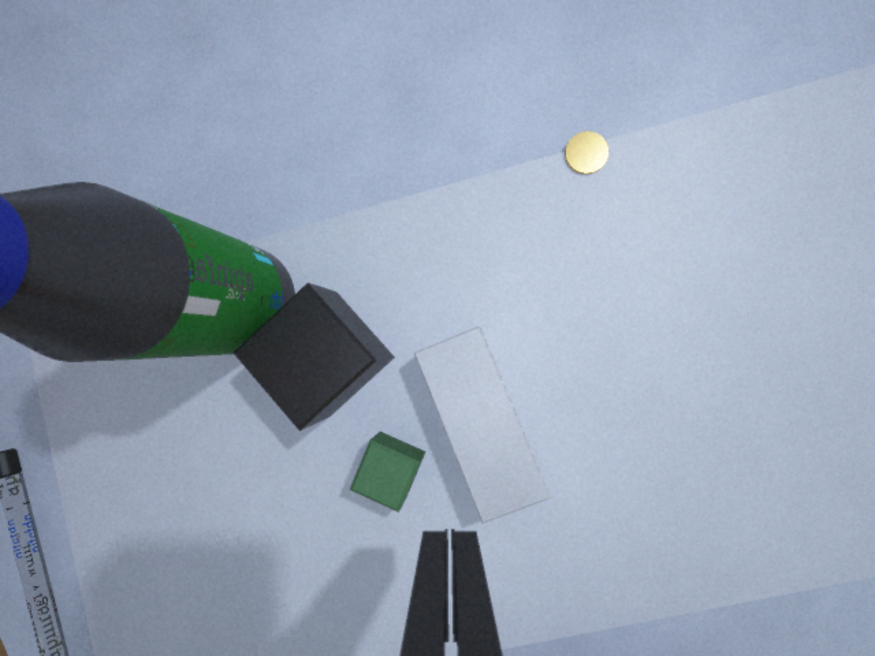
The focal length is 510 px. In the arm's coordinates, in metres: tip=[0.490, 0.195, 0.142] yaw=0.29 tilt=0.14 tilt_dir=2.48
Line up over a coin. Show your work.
Coin: at (587, 152)
Spot straight below the gripper: (464, 472)
Gap right in the picture ≈ 0.056 m
Gap up in the picture ≈ 0.142 m
Picture right, in the arm's axes = (cos(yaw), sin(yaw)) = (cos(0.29), sin(0.29)) = (0.958, 0.286)
Picture up, in the arm's axes = (-sin(yaw), cos(yaw)) = (-0.286, 0.958)
Move = gap right · picture right + gap up · picture up = 0.056 · (0.958, 0.286) + 0.142 · (-0.286, 0.958) = (0.013, 0.152) m
Target = tip + move = (0.490, 0.195) + (0.013, 0.152) = (0.503, 0.347) m
Length of the move = √(0.013² + 0.152²) = 0.153 m
Lined up before moving (within 0.02 m)? 0.153 ≥ 0.02, so no
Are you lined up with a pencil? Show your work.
Pencil: at (30, 556)
Spot straight below the gripper: (464, 472)
Gap right in the picture ≈ -0.207 m
Gap up in the picture ≈ -0.042 m
Picture right, in the arm's axes = (cos(yaw), sin(yaw)) = (cos(0.29), sin(0.29)) = (0.958, 0.286)
Picture up, in the arm's axes = (-sin(yaw), cos(yaw)) = (-0.286, 0.958)
Move = gap right · picture right + gap up · picture up = -0.207 · (0.958, 0.286) + (-0.042) · (-0.286, 0.958) = (-0.186, -0.099) m
Target = tip + move = (0.490, 0.195) + (-0.186, -0.099) = (0.304, 0.096) m
Length of the move = √((-0.186)² + (-0.099)²) = 0.211 m
Lined up (within 0.02 m)? 0.211 ≥ 0.02, so no
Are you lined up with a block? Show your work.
Block: at (481, 425)
Spot straight below the gripper: (464, 472)
Gap right in the picture ≈ 0.009 m
Gap up in the picture ≈ 0.026 m
Picture right, in the arm's axes = (cos(yaw), sin(yaw)) = (cos(0.29), sin(0.29)) = (0.958, 0.286)
Picture up, in the arm's axes = (-sin(yaw), cos(yaw)) = (-0.286, 0.958)
Move = gap right · picture right + gap up · picture up = 0.009 · (0.958, 0.286) + 0.026 · (-0.286, 0.958) = (0.001, 0.027) m
Target = tip + move = (0.490, 0.195) + (0.001, 0.027) = (0.491, 0.222) m
Length of the move = √(0.001² + 0.027²) = 0.027 m
Lined up (within 0.02 m)? 0.027 ≥ 0.02, so no
